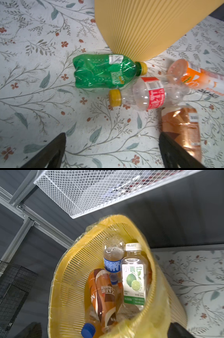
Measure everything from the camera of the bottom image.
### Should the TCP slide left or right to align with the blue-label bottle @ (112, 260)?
right

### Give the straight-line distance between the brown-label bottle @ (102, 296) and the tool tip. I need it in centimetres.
21.0 centimetres

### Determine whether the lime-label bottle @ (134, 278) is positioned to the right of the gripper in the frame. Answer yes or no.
yes

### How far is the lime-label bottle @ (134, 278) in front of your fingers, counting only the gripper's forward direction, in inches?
7.7 inches

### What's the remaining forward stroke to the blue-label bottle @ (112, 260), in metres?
0.233 metres

